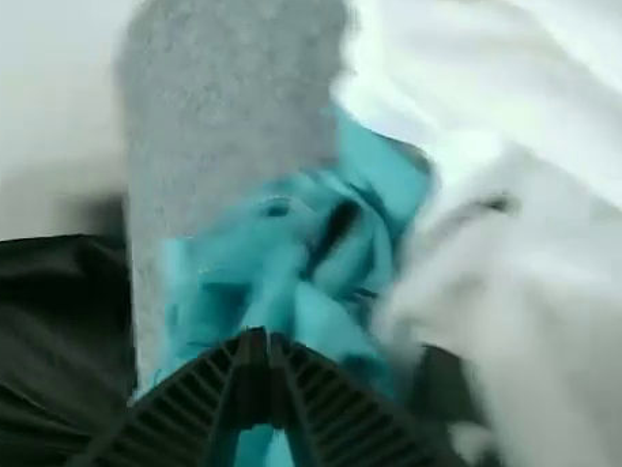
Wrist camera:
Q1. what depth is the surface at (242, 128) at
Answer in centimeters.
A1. Approximately 35.0cm.

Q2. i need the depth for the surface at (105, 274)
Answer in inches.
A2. I'd estimate 22.7in.

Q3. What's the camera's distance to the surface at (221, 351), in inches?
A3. Around 4.8in.

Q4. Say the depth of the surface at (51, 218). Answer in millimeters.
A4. The depth is 784mm.

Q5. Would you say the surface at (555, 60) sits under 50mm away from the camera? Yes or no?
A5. No.

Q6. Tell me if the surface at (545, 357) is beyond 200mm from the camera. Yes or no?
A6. No.

